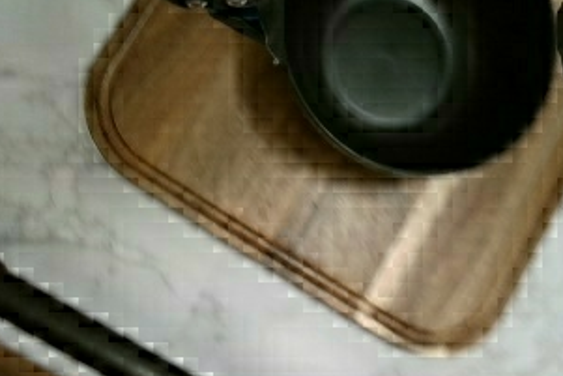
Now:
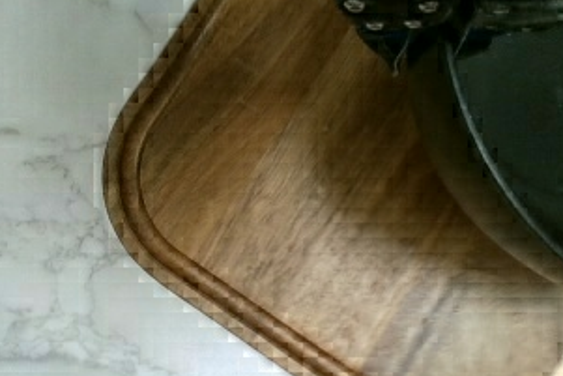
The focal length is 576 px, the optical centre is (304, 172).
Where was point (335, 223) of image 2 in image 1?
[251, 138]
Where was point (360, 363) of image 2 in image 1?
[272, 234]
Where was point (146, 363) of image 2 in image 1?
[120, 242]
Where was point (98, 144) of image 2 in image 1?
[77, 84]
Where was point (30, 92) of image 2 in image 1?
[23, 44]
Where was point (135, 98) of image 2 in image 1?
[106, 53]
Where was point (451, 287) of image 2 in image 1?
[331, 181]
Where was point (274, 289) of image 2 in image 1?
[212, 185]
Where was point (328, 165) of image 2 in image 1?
[247, 98]
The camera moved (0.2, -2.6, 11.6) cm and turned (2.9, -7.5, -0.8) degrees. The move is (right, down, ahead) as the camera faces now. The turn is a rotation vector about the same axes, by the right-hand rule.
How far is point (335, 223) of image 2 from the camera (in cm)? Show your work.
Same point in image 1: (251, 138)
Lens distortion: small
Without the rotation = (251, 138) rotated by (-2.9, 7.5, 0.8) degrees = (327, 167)
Shift in y = 167 − 223 = -56 px
Pixels from centre = 167 − 172 = -5 px
Depth = (focal length × move down − pixels from centre × move ahead) ÷ shift = (576 × (-2.6) − (-5) × 11.6) ÷ (-56) = (-1497.6 − (-58)) ÷ (-56) = -1439.6 ÷ (-56) = 25.7 cm
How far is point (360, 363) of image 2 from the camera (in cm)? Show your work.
Same point in image 1: (272, 234)
Lens distortion: small
Without the rotation = (272, 234) rotated by (-2.9, 7.5, 0.8) degrees = (346, 264)
Shift in y = 264 − 363 = -99 px
Pixels from centre = 264 − 172 = 92 px
Depth = (focal length × move down − pixels from centre × move ahead) ÷ shift = (576 × (-2.6) − 92 × 11.6) ÷ (-99) = (-1497.6 − 1067.2) ÷ (-99) = -2564.8 ÷ (-99) = 25.9 cm
